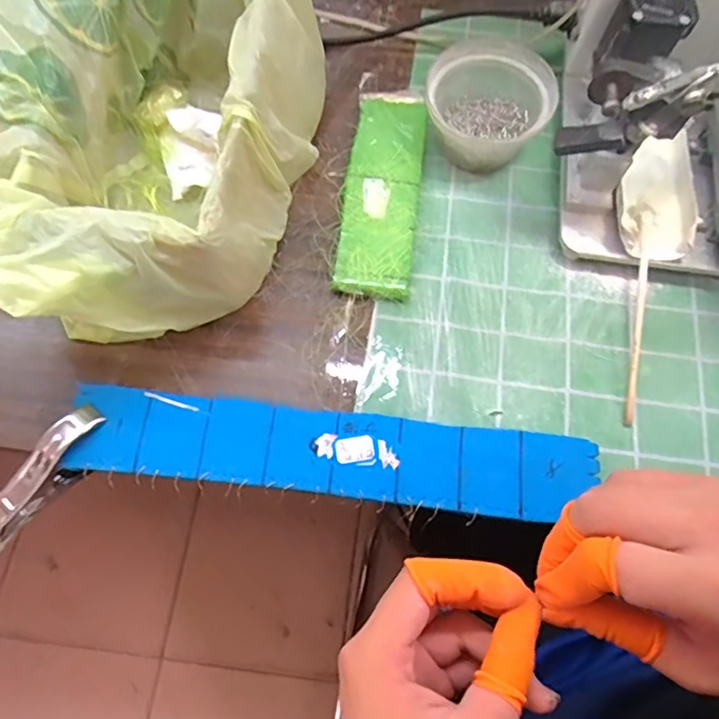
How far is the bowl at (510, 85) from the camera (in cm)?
42.9
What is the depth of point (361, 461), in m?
0.346
